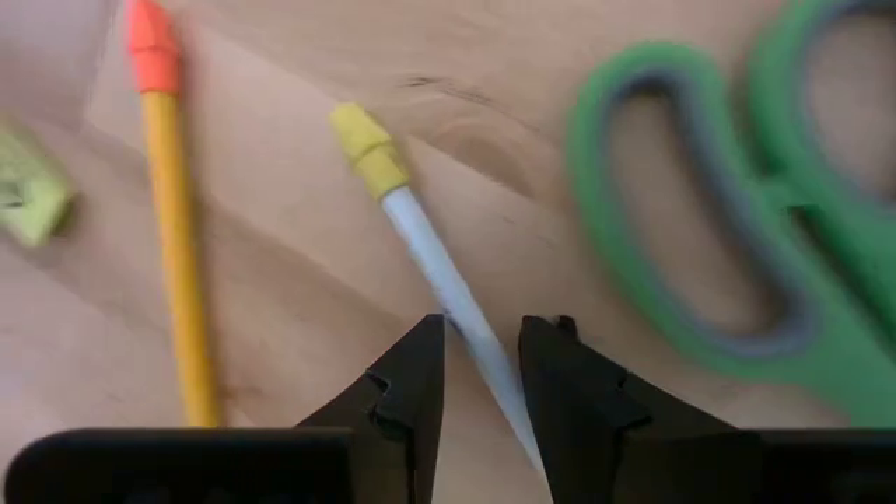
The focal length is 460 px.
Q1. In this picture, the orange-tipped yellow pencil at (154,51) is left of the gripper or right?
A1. left

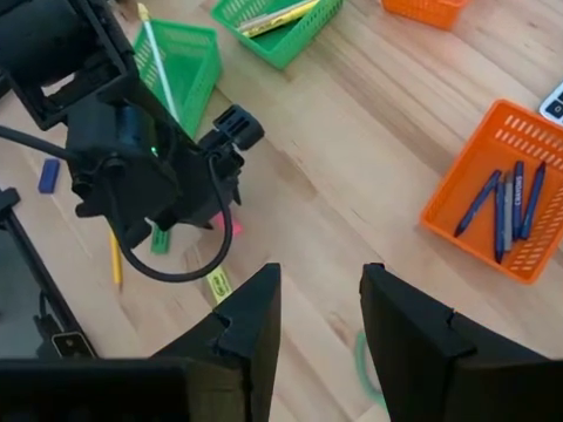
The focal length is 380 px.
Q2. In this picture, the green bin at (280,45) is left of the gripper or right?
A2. left

